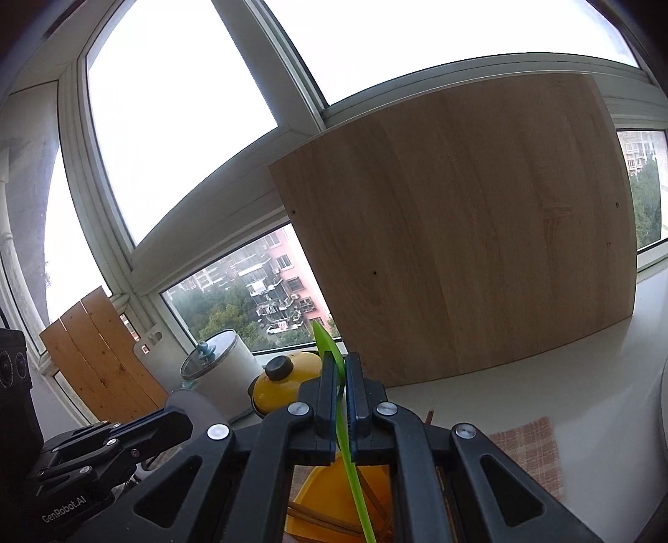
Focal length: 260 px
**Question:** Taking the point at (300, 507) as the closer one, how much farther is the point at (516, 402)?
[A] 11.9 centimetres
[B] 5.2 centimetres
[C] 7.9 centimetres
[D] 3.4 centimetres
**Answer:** A

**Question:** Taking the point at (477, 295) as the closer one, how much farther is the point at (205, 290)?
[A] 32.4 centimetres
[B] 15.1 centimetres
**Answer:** A

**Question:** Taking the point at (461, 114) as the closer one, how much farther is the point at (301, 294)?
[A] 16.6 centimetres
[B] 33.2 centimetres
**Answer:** B

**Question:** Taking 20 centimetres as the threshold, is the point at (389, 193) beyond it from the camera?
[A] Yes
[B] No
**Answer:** A

